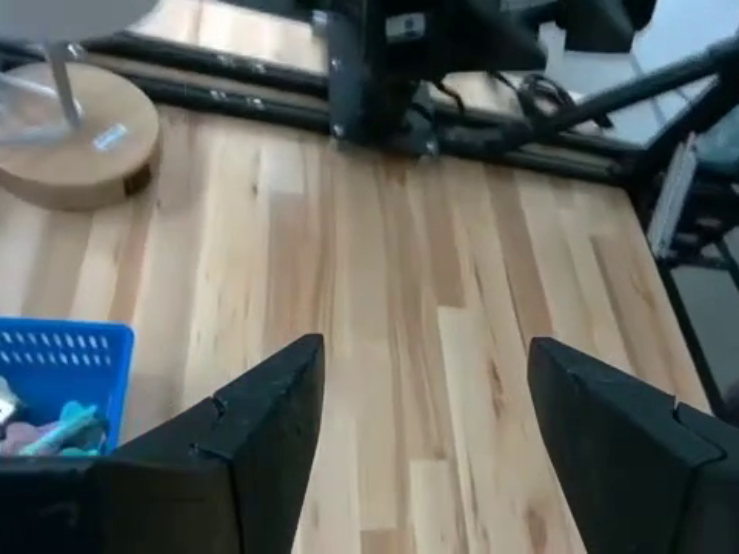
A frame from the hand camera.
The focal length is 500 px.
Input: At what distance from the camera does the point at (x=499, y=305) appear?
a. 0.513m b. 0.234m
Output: a.
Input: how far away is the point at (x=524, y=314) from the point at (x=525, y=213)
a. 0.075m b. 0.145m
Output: b.
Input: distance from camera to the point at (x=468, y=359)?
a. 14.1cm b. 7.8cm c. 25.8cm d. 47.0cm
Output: d.
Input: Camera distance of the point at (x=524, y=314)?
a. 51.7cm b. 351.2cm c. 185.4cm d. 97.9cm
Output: a.
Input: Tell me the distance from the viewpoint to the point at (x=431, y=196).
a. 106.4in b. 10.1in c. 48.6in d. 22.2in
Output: d.
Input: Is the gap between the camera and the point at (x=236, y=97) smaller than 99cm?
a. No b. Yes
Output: b.
